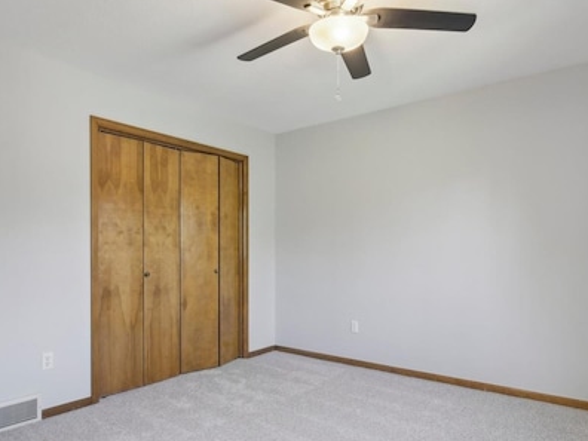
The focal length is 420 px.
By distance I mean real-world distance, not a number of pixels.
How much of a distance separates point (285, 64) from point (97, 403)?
110 inches

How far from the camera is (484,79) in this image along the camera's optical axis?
10.9 ft

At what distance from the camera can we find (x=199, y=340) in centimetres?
395

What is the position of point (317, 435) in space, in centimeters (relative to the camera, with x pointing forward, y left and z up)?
(246, -14, -132)

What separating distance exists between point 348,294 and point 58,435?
2.65 meters

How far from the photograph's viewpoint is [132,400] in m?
3.08

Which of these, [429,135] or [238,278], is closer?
[429,135]

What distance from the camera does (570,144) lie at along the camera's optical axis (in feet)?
10.1

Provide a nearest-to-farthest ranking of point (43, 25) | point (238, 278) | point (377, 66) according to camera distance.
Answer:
point (43, 25) < point (377, 66) < point (238, 278)

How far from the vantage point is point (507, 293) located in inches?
128

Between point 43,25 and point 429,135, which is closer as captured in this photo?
point 43,25

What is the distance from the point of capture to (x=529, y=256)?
3.17 metres

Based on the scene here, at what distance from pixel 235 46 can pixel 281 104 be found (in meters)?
1.09

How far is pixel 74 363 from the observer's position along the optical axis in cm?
295

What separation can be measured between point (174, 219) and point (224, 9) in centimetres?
196

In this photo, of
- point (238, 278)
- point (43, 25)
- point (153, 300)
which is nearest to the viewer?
point (43, 25)

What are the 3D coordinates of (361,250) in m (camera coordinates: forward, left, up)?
(4.07, -0.65, -0.30)

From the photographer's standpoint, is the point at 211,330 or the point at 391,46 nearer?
the point at 391,46

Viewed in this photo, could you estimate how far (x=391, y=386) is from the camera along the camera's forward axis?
338 centimetres

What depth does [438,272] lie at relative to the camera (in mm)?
3590

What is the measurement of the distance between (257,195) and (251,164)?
13.2 inches

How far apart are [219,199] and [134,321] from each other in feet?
4.75

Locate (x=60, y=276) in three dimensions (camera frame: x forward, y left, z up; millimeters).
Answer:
(2926, 1642, -405)
